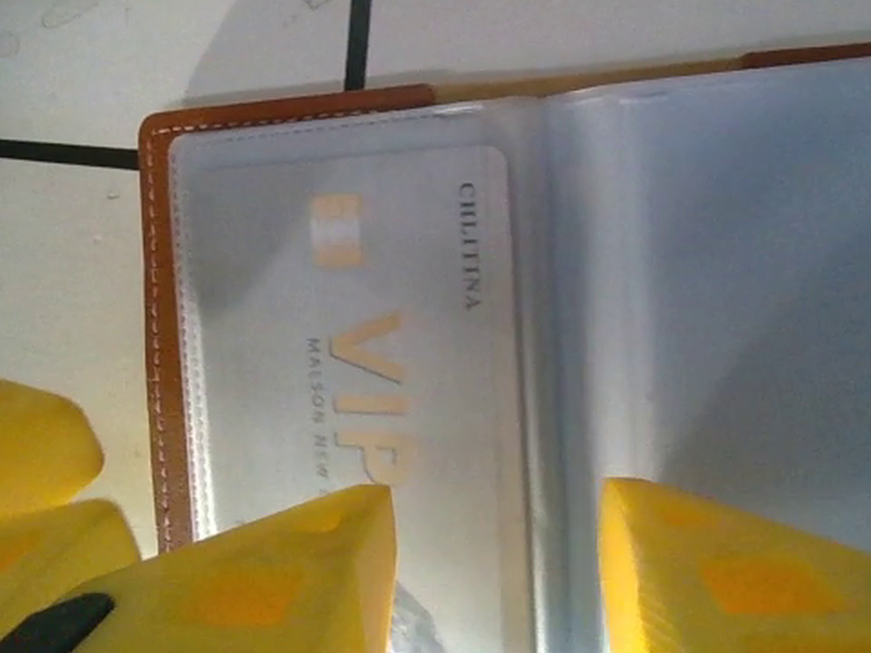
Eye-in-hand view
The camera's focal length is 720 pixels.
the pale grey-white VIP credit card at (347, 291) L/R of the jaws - Left
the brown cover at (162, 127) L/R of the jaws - Left
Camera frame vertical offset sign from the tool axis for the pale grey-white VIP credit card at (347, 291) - Up
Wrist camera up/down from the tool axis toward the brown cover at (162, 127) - Up
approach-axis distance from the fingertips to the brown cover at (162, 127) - 5.9 cm
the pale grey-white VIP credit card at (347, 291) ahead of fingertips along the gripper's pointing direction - 2.9 cm
